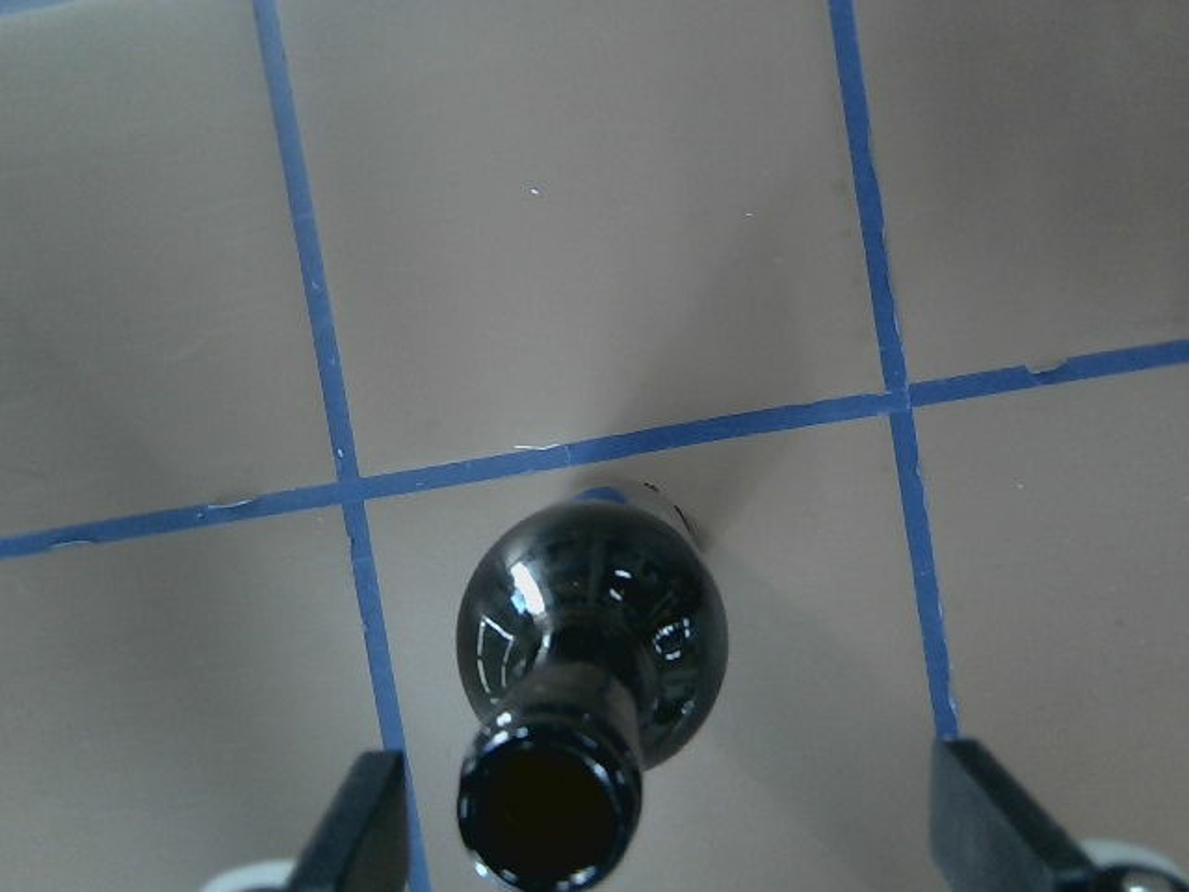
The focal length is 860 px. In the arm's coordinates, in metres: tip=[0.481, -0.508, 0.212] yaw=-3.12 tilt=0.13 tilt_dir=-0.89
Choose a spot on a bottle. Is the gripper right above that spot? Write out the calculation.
Bottle: pixel (591, 623)
Spot straight below the gripper: (665, 698)
Offset right in the image ≈ -0.017 m
Offset up in the image ≈ 0.019 m
Image right, in the arm's axes = (cos(yaw), sin(yaw)) = (cos(-3.12), sin(-3.12)) = (-1.000, -0.022)
Image up, in the arm's axes = (-sin(yaw), cos(yaw)) = (0.022, -1.000)
Move = offset right · image right + offset up · image up = -0.017 · (-1.000, -0.022) + 0.019 · (0.022, -1.000) = (0.017, -0.019) m
New position = tip + move = (0.481, -0.508) + (0.017, -0.019) = (0.498, -0.527) m
Distance to move = √(0.017² + (-0.019)²) = 0.025 m
Lined up (within 0.02 m)? 0.025 ≥ 0.02, so no
